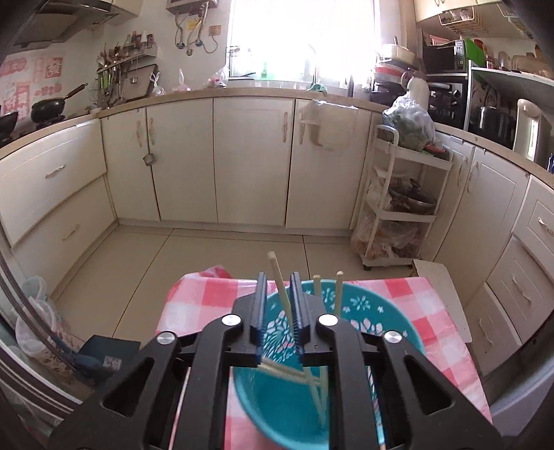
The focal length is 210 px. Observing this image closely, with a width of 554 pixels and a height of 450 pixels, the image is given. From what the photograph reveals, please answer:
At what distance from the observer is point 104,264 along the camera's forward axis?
0.879 meters

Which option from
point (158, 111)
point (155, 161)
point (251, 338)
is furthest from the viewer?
point (155, 161)

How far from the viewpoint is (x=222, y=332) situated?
2.69 inches

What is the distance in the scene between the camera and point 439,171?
2.610 feet

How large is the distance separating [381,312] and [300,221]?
1.016 meters

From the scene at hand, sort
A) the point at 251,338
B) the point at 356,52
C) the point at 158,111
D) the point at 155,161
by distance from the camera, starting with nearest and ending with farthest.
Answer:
the point at 251,338 < the point at 158,111 < the point at 155,161 < the point at 356,52

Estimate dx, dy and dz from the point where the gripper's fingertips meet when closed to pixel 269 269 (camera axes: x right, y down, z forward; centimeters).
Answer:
(-3.0, 17.8, 86.4)

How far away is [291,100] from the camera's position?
2.719ft

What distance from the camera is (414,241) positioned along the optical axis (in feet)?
3.157

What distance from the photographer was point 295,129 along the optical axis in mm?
891

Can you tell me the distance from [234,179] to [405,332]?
1.006m

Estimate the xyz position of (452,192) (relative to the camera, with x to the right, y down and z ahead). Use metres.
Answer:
(0.820, -0.151, 0.730)

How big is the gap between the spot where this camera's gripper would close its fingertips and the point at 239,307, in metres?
0.044

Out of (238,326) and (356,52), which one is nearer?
(238,326)

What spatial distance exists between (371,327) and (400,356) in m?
0.116

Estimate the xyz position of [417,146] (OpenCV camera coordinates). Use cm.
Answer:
(55.7, -31.0, 66.5)

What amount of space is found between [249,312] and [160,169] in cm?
112.9

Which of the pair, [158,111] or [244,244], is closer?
[158,111]

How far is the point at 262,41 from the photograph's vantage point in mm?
1086

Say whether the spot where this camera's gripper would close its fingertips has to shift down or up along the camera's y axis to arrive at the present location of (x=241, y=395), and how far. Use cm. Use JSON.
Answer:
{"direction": "down", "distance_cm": 5.6}

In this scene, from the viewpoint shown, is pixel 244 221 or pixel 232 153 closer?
pixel 232 153

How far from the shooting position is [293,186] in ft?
3.428

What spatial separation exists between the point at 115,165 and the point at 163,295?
79.9 centimetres

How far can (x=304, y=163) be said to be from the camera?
0.975 metres

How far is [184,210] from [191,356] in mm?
1177

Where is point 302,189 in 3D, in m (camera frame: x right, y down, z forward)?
(0.136, -0.175, 1.051)

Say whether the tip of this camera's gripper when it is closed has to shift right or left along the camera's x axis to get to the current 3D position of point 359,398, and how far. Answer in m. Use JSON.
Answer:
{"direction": "right", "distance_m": 0.022}
